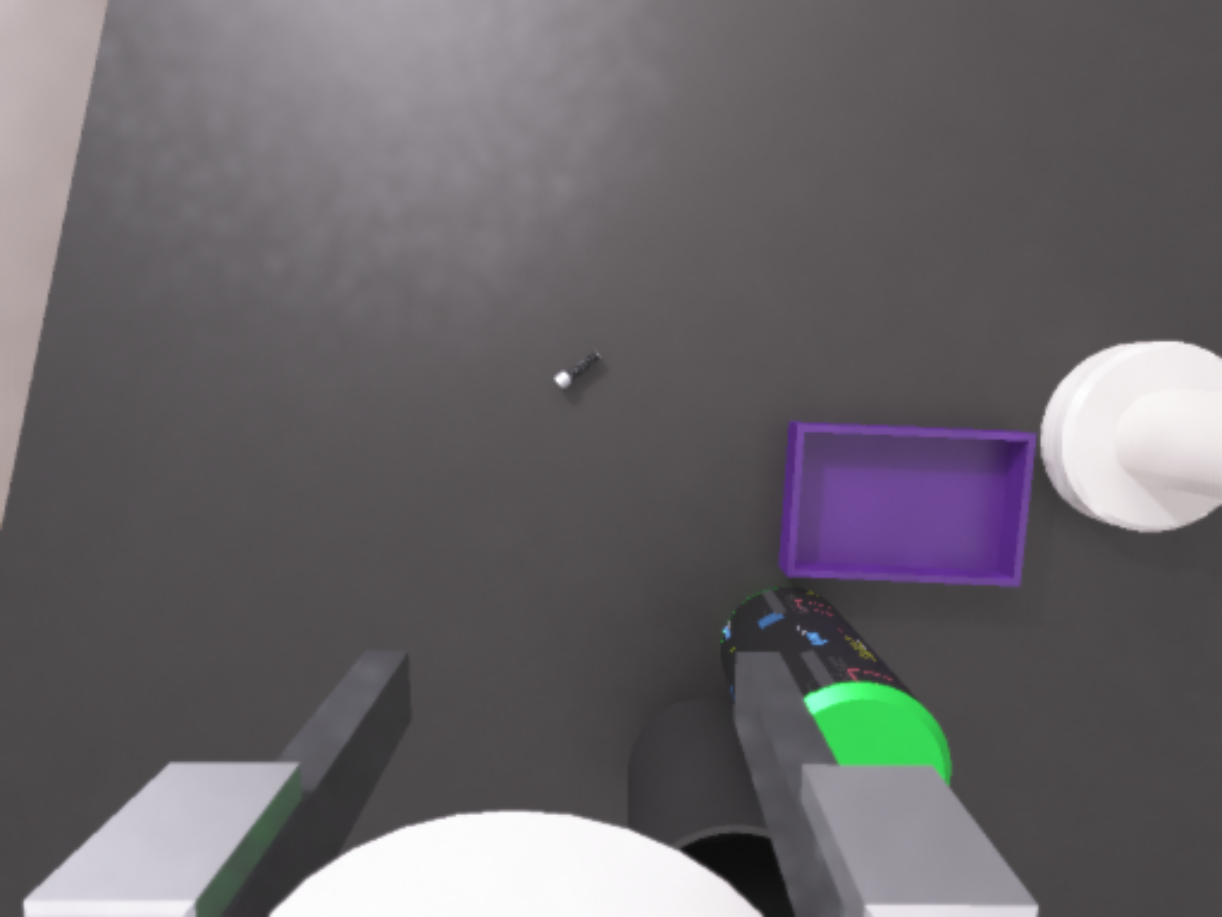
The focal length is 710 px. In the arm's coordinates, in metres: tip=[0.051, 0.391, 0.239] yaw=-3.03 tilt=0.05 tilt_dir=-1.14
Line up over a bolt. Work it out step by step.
Bolt: at (576, 371)
Where the gripper would land: (601, 517)
Error right in the image ≈ -0.012 m
Error up in the image ≈ 0.074 m
Image right, in the arm's axes = (cos(yaw), sin(yaw)) = (cos(-3.03), sin(-3.03)) = (-0.994, -0.111)
Image up, in the arm's axes = (-sin(yaw), cos(yaw)) = (0.111, -0.994)
Move = error right × image right + error up × image up = -0.012 × (-0.994, -0.111) + 0.074 × (0.111, -0.994) = (0.020, -0.072) m
New position = tip + move = (0.051, 0.391) + (0.020, -0.072) = (0.071, 0.319) m
Length of the move = √(0.020² + (-0.072)²) = 0.075 m
Lined up to begin with (within 0.02 m)? 0.075 ≥ 0.02, so no
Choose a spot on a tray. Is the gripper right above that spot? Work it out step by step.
Tray: at (905, 502)
Where the gripper would land: (601, 517)
Error right in the image ≈ 0.153 m
Error up in the image ≈ 0.008 m
Image right, in the arm's axes = (cos(yaw), sin(yaw)) = (cos(-3.03), sin(-3.03)) = (-0.994, -0.111)
Image up, in the arm's axes = (-sin(yaw), cos(yaw)) = (0.111, -0.994)
Move = error right × image right + error up × image up = 0.153 × (-0.994, -0.111) + 0.008 × (0.111, -0.994) = (-0.151, -0.025) m
New position = tip + move = (0.051, 0.391) + (-0.151, -0.025) = (-0.100, 0.366) m
Length of the move = √((-0.151)² + (-0.025)²) = 0.153 m
Lined up (within 0.02 m)? 0.153 ≥ 0.02, so no
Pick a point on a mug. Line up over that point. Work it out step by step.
Mug: at (705, 798)
Where the gripper would land: (601, 517)
Error right in the image ≈ 0.044 m
Error up in the image ≈ -0.098 m
Image right, in the arm's axes = (cos(yaw), sin(yaw)) = (cos(-3.03), sin(-3.03)) = (-0.994, -0.111)
Image up, in the arm's axes = (-sin(yaw), cos(yaw)) = (0.111, -0.994)
Move = error right × image right + error up × image up = 0.044 × (-0.994, -0.111) + (-0.098) × (0.111, -0.994) = (-0.055, 0.093) m
New position = tip + move = (0.051, 0.391) + (-0.055, 0.093) = (-0.004, 0.484) m
Length of the move = √((-0.055)² + 0.093²) = 0.108 m
Lined up to begin with (within 0.02 m)? 0.108 ≥ 0.02, so no
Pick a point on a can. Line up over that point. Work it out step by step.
Can: at (836, 679)
Where the gripper would land: (601, 517)
Error right in the image ≈ 0.088 m
Error up in the image ≈ -0.035 m
Image right, in the arm's axes = (cos(yaw), sin(yaw)) = (cos(-3.03), sin(-3.03)) = (-0.994, -0.111)
Image up, in the arm's axes = (-sin(yaw), cos(yaw)) = (0.111, -0.994)
Move = error right × image right + error up × image up = 0.088 × (-0.994, -0.111) + (-0.035) × (0.111, -0.994) = (-0.091, 0.025) m
New position = tip + move = (0.051, 0.391) + (-0.091, 0.025) = (-0.040, 0.416) m
Length of the move = √((-0.091)² + 0.025²) = 0.094 m
Lined up to begin with (within 0.02 m)? 0.094 ≥ 0.02, so no
